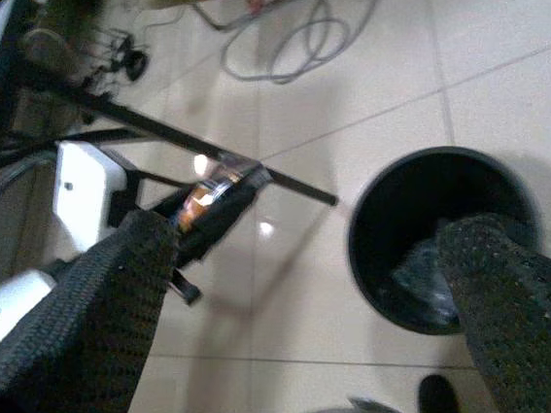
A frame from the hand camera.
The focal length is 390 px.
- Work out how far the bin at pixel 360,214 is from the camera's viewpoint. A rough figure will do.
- I'd say 58 cm.
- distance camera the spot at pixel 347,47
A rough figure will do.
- 99 cm, roughly.
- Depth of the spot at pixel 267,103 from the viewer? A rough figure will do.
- Around 114 cm.
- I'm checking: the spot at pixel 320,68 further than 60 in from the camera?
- no
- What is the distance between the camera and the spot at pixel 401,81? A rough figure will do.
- 87 cm.
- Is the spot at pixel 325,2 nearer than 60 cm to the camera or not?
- no
